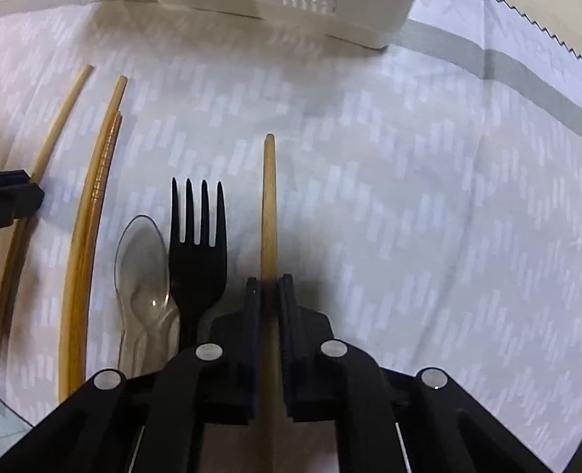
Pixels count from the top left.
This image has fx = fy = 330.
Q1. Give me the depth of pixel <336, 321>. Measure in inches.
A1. That's 5.2 in.

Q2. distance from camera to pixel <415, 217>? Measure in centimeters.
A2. That's 13.2 cm.

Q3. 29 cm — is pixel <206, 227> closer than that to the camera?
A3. yes

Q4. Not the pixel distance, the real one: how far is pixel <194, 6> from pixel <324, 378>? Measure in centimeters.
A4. Around 17.8 cm.

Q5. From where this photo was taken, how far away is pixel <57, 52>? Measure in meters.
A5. 0.138 m, roughly.

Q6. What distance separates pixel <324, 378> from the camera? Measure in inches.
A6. Somewhere near 3.1 in.

